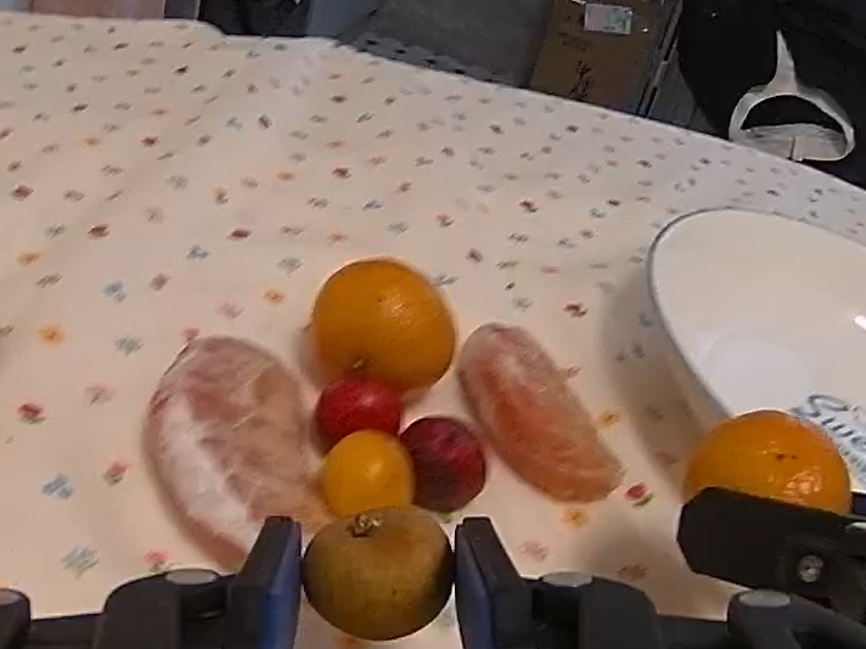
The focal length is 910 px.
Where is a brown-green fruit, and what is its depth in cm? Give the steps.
Pixel: (375, 568)
Opposite edges: (367, 511), (388, 639)
Size in pixels = √((388 - 367)² + (639 - 511)²) = 130 px
Real size ≈ 2.1 cm
Distance from the camera = focal length · real size / size in pixels = 910 · 2.1 / 130 = 14.7 cm
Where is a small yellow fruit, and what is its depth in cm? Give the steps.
Pixel: (367, 469)
Opposite edges: (320, 480), (409, 462)
Size in pixels = √((409 - 320)² + (480 - 462)²) = 91 px
Real size ≈ 2.3 cm
Distance from the camera = focal length · real size / size in pixels = 910 · 2.3 / 91 = 23.0 cm
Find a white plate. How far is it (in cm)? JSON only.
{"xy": [772, 310], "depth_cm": 35.1}
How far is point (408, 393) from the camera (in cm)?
26.3
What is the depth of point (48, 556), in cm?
19.9
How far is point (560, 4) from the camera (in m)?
2.376
